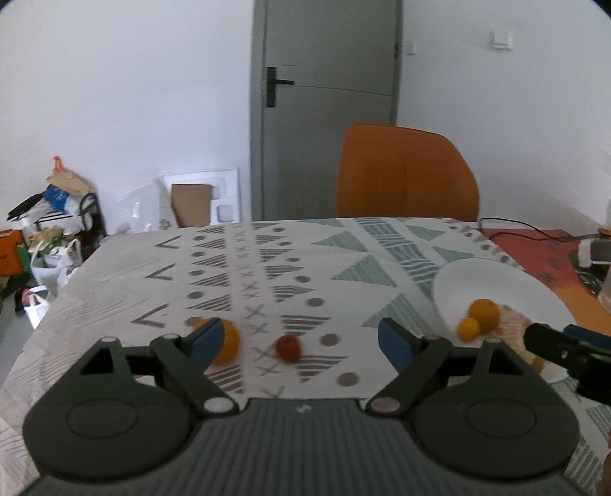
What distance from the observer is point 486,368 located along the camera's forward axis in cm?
6.8

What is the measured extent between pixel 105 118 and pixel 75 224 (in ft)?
2.111

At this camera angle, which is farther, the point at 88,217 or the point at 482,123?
the point at 88,217

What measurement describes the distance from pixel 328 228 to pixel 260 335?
0.247 metres

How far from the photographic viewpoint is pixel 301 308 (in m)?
0.287

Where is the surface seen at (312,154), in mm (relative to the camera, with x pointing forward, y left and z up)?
(1589, -59, 587)

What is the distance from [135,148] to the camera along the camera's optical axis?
1349mm

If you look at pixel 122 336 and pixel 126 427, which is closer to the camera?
pixel 126 427

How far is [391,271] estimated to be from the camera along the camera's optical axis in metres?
0.356

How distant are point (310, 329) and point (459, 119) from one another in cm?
125.8

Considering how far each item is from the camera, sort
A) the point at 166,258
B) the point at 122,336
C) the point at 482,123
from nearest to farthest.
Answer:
the point at 122,336 < the point at 166,258 < the point at 482,123

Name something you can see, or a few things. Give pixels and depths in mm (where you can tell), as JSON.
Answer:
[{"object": "white plate", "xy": [493, 279], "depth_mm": 308}, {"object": "small red fruit", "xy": [288, 347], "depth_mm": 232}, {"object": "orange", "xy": [227, 345]}, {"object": "counter", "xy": [267, 275], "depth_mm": 337}]

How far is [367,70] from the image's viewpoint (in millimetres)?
1386

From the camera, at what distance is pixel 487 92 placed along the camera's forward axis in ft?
2.727

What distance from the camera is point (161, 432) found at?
4.6 centimetres

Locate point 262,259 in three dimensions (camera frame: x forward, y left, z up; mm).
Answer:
(369, 53, -6)

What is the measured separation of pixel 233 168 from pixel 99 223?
94.0 centimetres

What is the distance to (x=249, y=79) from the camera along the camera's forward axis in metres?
1.304
